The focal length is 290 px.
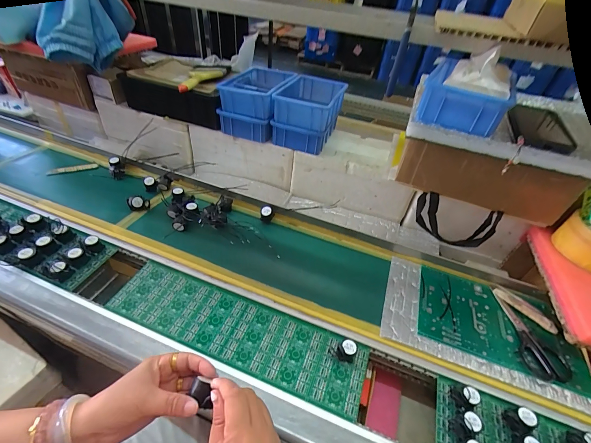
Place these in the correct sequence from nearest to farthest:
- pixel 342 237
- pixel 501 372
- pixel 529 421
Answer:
pixel 529 421, pixel 501 372, pixel 342 237

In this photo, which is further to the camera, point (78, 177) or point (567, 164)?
point (78, 177)

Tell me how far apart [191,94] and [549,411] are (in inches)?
34.30

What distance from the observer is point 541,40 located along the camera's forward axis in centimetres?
39.2

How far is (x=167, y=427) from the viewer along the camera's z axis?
18.73 inches

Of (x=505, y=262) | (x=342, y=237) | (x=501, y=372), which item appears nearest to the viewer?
(x=501, y=372)

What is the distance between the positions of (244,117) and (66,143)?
48.1 centimetres

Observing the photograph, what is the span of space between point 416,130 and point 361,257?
24.9 centimetres

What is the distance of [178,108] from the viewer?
756mm

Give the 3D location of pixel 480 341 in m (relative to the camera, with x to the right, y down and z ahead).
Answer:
(0.282, 0.183, 0.447)

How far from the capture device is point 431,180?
1.906 feet

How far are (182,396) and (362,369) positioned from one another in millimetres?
253

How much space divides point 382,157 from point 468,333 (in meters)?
0.416

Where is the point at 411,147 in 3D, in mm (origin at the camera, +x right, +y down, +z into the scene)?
(220, -141, 559)

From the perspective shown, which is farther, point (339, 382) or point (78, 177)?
point (78, 177)

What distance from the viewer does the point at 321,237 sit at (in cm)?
61.0

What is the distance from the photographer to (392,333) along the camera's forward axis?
1.461ft

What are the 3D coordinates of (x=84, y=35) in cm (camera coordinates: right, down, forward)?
(-47.6, -42.0, 66.3)

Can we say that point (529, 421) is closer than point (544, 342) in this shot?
Yes

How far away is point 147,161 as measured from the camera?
0.709 m

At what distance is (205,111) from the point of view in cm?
72.8

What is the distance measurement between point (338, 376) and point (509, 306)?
0.324 meters

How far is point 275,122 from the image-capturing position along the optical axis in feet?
2.261
